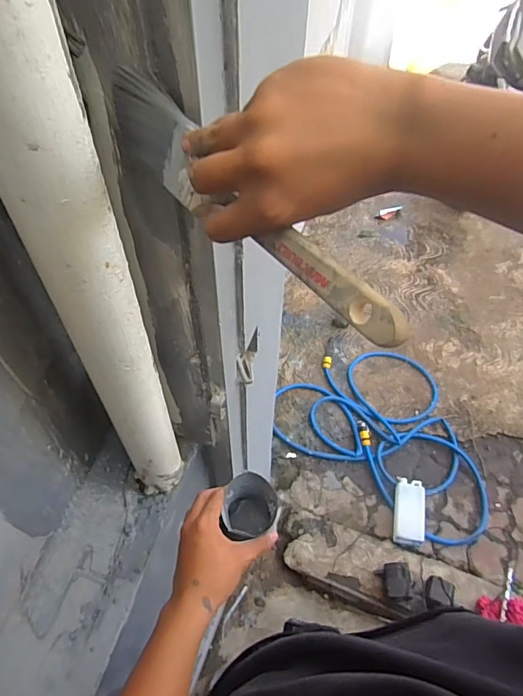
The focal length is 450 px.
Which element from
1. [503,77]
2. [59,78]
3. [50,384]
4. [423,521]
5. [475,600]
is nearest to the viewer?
[59,78]

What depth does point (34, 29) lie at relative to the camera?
250mm

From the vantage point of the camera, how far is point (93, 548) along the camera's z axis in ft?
2.38

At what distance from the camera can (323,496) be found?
1640 mm

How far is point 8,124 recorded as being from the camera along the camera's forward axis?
0.903 ft

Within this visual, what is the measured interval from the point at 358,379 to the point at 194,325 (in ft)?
4.80

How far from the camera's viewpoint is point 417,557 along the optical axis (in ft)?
4.88

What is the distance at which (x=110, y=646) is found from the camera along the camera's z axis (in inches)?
25.96

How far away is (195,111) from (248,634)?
1488mm

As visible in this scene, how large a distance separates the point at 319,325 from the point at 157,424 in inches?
60.76

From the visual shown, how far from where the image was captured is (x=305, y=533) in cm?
152.1

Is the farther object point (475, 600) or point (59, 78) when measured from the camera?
point (475, 600)

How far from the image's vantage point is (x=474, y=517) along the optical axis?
63.46 inches

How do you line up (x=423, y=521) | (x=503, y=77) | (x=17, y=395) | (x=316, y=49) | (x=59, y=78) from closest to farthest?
(x=59, y=78)
(x=17, y=395)
(x=423, y=521)
(x=316, y=49)
(x=503, y=77)

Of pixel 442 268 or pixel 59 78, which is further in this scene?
pixel 442 268

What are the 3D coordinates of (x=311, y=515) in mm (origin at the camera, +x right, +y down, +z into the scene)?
(173, 582, 1576)

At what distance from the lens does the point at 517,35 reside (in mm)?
2131

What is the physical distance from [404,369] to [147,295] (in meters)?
1.63

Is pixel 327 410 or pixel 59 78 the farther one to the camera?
pixel 327 410

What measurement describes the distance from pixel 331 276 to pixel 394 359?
186.4cm

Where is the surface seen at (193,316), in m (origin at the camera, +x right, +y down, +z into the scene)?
(-0.082, -0.038, 0.549)

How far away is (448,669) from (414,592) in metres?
1.24

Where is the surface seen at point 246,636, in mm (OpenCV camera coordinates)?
(-45, 881, 1384)
